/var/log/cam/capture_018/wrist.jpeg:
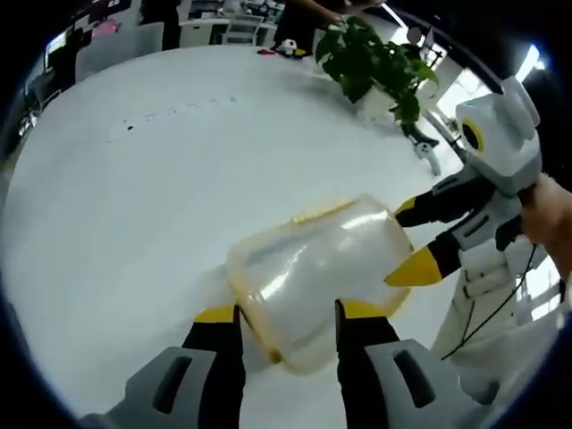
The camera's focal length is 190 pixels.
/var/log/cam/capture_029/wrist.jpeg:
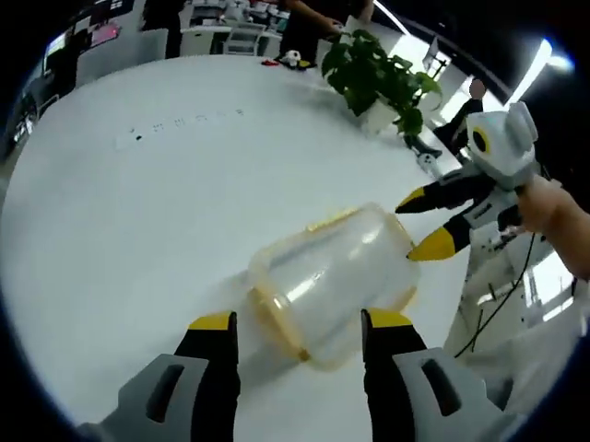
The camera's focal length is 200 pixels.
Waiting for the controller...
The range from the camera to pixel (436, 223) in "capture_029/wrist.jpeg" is 414 millimetres.
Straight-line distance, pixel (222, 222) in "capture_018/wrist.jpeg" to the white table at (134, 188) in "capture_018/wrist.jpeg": 129 millimetres.
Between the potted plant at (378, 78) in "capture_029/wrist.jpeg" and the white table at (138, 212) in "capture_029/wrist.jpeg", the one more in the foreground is the white table.
